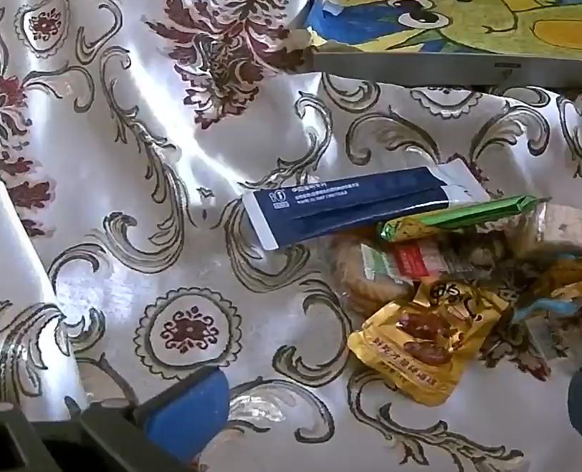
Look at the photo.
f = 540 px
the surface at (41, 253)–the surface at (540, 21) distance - 54 cm.
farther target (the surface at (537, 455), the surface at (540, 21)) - The surface at (540, 21).
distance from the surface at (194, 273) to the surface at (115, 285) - 6 cm.
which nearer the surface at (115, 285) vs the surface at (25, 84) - The surface at (115, 285).
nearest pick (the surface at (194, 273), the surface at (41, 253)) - The surface at (41, 253).
